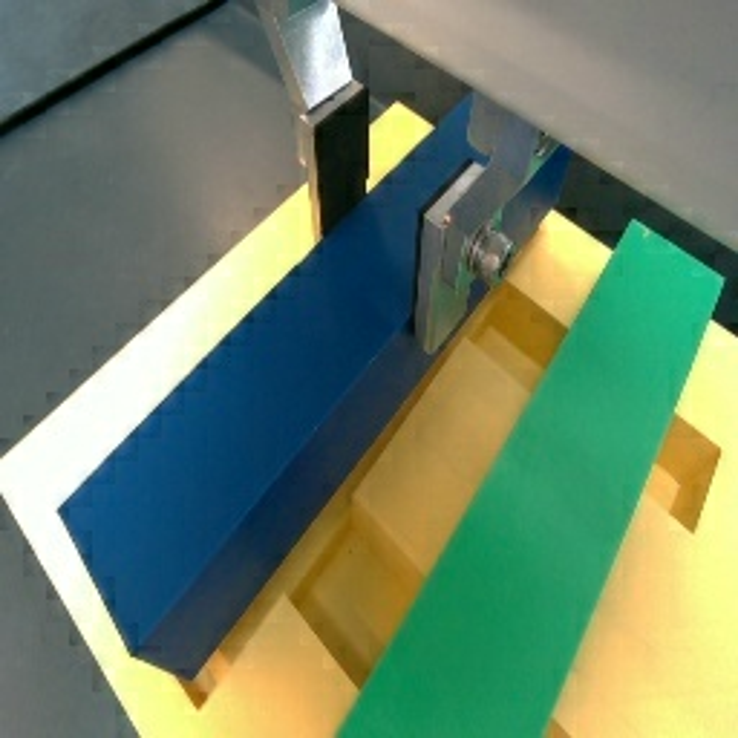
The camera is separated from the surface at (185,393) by 12.1 cm.
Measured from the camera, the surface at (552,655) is 11.1 cm away.
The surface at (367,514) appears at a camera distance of 15.5 cm.
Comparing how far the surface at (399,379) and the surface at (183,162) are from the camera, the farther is the surface at (183,162).
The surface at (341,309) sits 13.2 cm from the camera.
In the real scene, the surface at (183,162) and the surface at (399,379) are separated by 23.6 cm, point to point.
